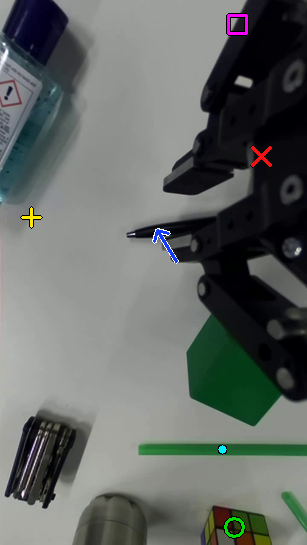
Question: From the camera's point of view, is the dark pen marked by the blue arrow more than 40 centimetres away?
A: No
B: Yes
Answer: A

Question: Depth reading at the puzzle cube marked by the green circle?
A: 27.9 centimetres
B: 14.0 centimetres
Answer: A

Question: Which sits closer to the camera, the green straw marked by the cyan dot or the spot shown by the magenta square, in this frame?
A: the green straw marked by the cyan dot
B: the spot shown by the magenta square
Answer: B

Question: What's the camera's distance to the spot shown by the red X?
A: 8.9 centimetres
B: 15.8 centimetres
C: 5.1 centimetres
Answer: A

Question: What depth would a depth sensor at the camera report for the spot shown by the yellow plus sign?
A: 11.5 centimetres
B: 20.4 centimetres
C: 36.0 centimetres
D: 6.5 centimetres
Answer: B

